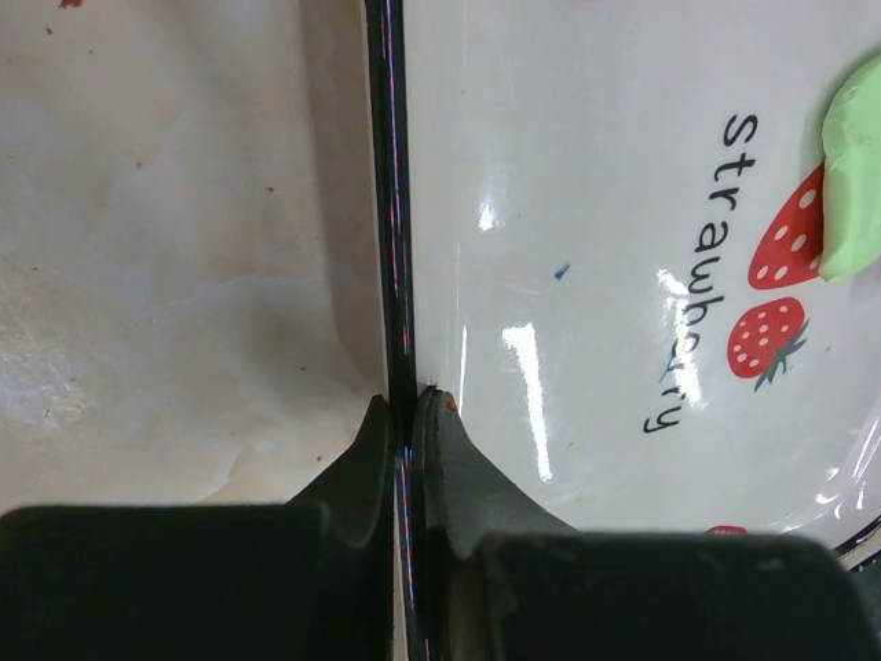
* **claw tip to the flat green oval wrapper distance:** 15 centimetres
